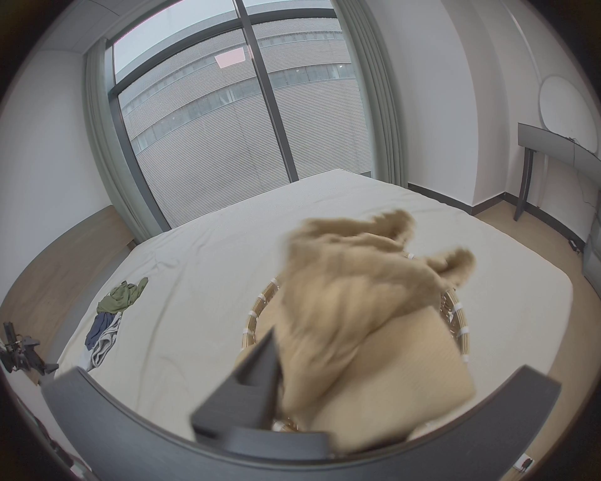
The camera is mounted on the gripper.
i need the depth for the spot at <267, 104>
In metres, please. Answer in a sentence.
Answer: The z-distance from the camera to the spot at <267, 104> is 1.102 m.
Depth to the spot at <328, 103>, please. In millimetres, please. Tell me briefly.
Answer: The depth of the spot at <328, 103> is 1132 mm.
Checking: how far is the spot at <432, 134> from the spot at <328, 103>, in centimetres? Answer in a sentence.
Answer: The direct distance between the spot at <432, 134> and the spot at <328, 103> works out to 91.6 cm.
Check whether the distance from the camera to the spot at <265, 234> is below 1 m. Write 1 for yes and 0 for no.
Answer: 1
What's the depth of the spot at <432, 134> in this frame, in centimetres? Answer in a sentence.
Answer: The spot at <432, 134> has a depth from the camera of 93.6 cm.
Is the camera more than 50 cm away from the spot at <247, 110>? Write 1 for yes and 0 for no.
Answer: 1
